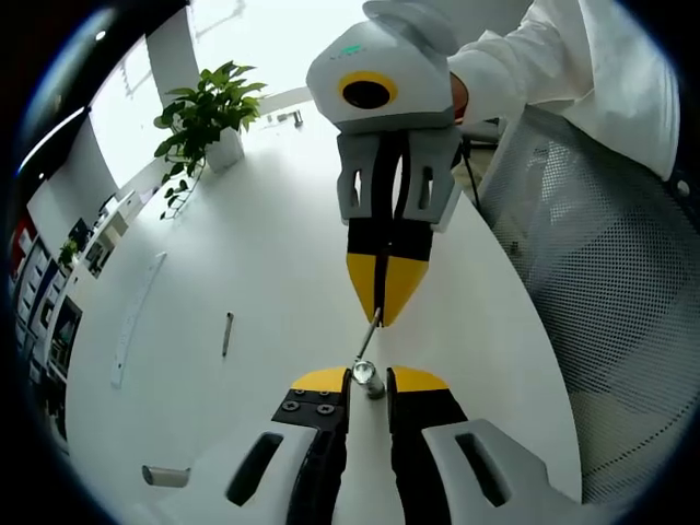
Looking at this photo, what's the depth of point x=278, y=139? 68.7 cm
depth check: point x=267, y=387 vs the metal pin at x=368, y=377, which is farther point x=267, y=387
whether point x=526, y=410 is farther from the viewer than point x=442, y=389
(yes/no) yes
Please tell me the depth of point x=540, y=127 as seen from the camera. 17.4 cm
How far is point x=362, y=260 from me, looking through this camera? 14.2 cm
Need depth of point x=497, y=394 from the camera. 14.1 cm
